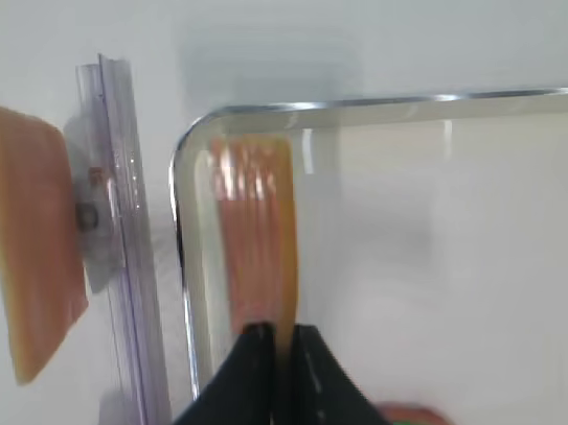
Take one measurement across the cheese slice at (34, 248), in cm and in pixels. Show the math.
Real size: about 7.8 cm
Endpoints: (15, 112), (50, 359)
Size in pixels = sqrt((50 - 15)^2 + (359 - 112)^2) = 249 px
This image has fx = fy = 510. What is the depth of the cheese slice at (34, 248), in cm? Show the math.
Distance = focal length * real size / size in pixels = 510 * 7.8 / 249 = 16.0 cm
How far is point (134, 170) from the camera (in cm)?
23.6
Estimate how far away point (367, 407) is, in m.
0.082
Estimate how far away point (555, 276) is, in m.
0.285
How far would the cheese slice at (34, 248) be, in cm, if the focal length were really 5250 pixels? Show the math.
Distance = focal length * real size / size in pixels = 5250 * 7.8 / 249 = 164.5 cm
